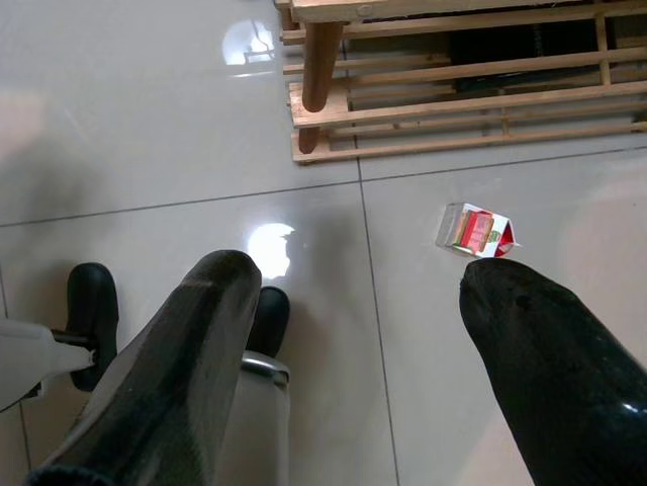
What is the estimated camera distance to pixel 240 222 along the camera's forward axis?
2.128 ft

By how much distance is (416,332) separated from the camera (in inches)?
26.14

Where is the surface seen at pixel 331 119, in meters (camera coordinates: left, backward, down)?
(-0.007, -0.389, -0.121)

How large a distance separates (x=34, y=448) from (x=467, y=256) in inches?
30.42

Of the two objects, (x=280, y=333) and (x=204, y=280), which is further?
(x=280, y=333)

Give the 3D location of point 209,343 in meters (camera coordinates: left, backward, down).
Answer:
(0.019, -0.066, 0.016)

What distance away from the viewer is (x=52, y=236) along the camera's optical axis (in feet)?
2.08

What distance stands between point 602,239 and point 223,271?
768mm

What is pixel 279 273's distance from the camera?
655 mm

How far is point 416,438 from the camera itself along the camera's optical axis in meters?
0.67

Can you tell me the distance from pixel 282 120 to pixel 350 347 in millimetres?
386

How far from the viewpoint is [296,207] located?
65.2 centimetres

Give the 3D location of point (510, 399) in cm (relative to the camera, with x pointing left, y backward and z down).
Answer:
(-3.8, -8.1, 3.1)

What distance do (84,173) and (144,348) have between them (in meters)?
0.69

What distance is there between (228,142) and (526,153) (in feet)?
1.61

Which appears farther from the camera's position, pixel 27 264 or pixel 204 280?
pixel 27 264

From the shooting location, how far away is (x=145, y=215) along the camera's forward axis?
2.103ft

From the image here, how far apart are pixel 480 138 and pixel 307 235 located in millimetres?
315

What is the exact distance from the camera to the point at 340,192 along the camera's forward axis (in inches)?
25.76

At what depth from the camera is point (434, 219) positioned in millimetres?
663

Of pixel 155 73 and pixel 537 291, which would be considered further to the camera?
pixel 155 73
